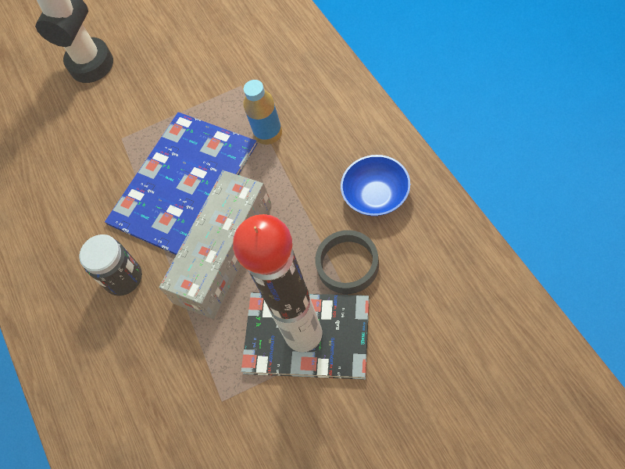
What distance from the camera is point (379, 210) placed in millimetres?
1058

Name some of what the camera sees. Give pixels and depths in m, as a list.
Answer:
- box (212, 245): 1.001 m
- jar (110, 265): 0.977 m
- bottle (262, 112): 1.071 m

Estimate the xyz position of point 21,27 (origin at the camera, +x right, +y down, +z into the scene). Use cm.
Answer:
(-56.0, -39.7, 134.0)

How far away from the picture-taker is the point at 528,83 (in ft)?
6.922

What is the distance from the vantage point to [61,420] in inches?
38.84

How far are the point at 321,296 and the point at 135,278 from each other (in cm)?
28.2

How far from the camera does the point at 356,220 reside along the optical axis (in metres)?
1.063

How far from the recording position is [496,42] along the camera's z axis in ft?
7.192

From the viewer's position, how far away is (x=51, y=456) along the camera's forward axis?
0.966 m

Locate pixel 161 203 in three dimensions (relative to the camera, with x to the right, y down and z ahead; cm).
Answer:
(-24.1, -4.9, 111.2)

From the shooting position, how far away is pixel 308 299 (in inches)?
33.52

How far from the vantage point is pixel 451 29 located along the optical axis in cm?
223.9

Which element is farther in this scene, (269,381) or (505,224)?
(505,224)

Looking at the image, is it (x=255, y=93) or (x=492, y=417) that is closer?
(x=492, y=417)

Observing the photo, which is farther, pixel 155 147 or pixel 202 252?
pixel 155 147

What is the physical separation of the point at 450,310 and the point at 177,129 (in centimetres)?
54.2

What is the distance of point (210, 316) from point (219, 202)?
16.8 cm

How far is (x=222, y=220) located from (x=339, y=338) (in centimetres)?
24.1
